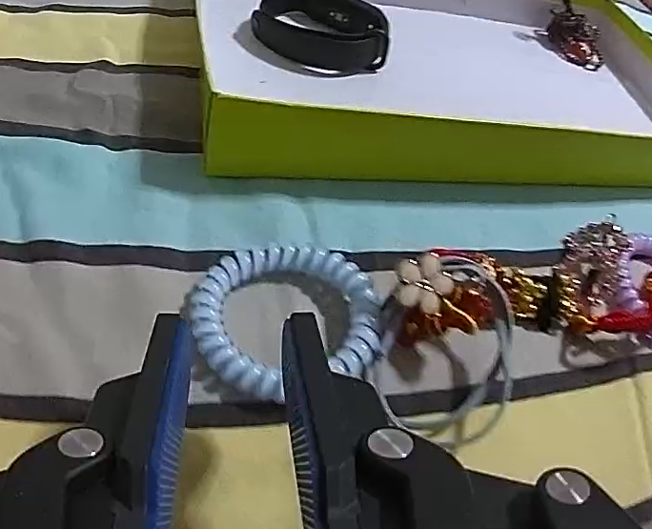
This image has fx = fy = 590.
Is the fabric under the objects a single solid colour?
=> No, it has stripes of several colours.
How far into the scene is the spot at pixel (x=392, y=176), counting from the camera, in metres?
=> The depth is 0.219 metres.
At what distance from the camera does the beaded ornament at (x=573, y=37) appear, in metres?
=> 0.326 metres.
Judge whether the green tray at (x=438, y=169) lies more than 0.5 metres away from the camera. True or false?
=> False
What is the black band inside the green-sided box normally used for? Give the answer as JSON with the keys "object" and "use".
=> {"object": "black wristband", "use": "It is normally worn around the wrist, and it looks like the kind of band used for tracking fitness or telling the time."}
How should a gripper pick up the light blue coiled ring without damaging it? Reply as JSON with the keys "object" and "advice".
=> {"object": "light blue coiled ring", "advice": "Close the jaws gently on the band and lift slowly, since the coils may stretch or squash if squeezed or pulled hard."}
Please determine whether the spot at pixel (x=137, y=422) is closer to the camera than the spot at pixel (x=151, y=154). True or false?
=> True
